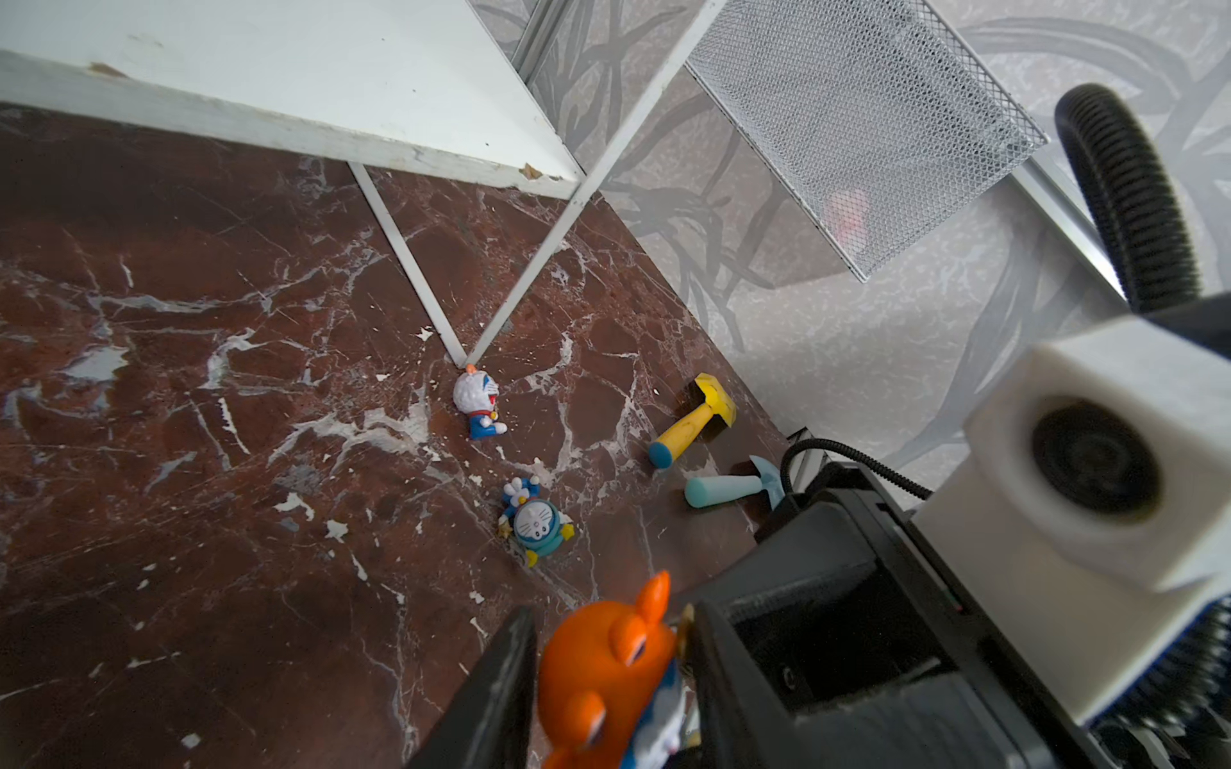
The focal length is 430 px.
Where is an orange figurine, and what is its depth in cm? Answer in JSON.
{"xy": [609, 671], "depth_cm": 7.4}
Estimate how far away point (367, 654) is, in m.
0.20
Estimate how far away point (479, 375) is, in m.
0.29
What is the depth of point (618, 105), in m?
0.69
